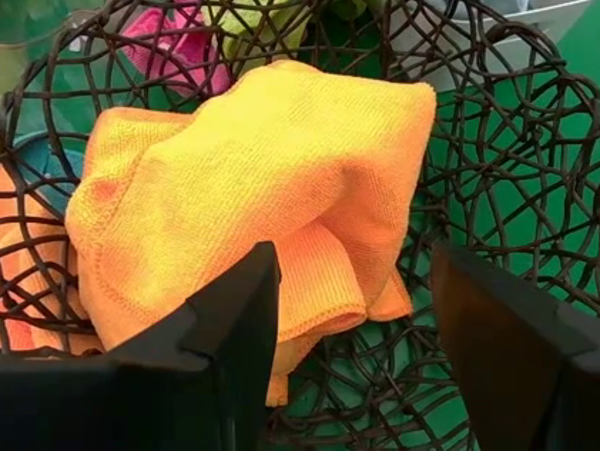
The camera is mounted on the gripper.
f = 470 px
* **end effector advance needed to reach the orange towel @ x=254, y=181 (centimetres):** 8.3
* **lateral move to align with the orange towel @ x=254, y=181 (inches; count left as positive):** 1.3
